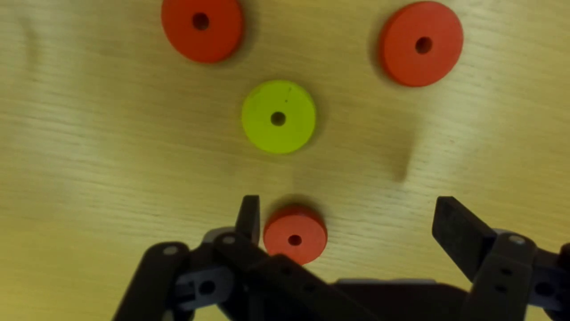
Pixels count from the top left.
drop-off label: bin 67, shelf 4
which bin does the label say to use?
the label says bin 67.

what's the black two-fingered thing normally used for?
grabbing and holding things

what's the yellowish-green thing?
it's a round disc with a small hole in the middle.

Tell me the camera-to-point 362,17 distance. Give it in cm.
15.1

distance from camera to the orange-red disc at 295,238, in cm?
19.1

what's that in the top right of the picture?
a red disc with a hole

